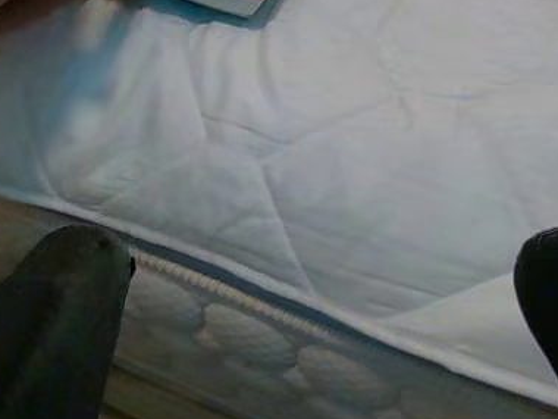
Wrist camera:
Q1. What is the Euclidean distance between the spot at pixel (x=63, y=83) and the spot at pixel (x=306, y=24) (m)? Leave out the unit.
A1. 0.162

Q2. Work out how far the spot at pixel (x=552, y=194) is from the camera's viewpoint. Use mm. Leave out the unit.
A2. 278

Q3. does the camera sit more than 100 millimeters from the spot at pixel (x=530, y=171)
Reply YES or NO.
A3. YES.

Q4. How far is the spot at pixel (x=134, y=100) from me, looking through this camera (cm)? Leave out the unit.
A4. 36.2

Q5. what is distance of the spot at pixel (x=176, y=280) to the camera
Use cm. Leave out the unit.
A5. 36.7

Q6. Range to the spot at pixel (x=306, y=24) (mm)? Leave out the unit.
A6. 360

